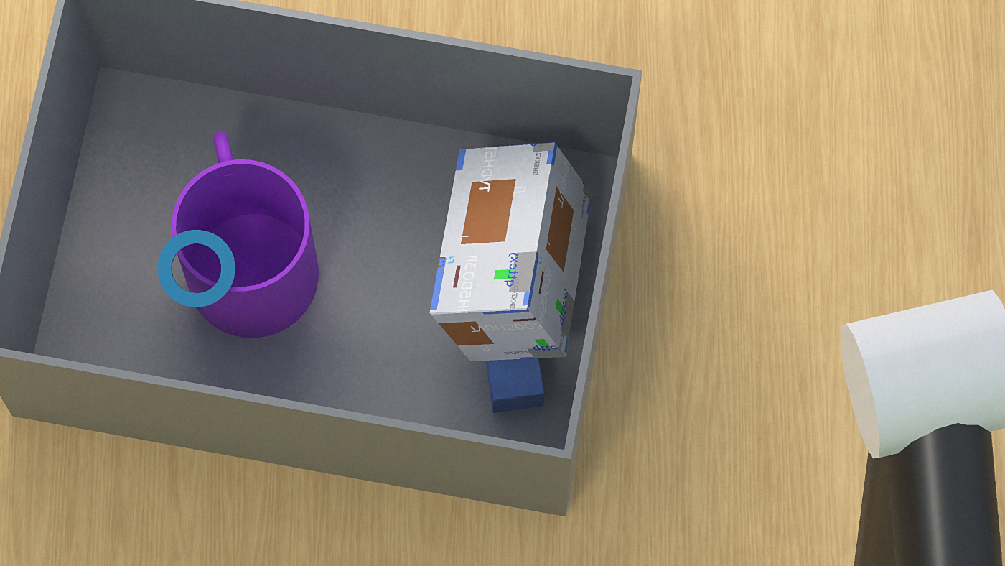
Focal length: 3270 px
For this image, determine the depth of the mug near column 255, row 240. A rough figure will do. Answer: roughly 7 feet
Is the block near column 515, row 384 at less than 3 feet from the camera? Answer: no
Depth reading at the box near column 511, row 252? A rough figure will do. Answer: roughly 7 feet
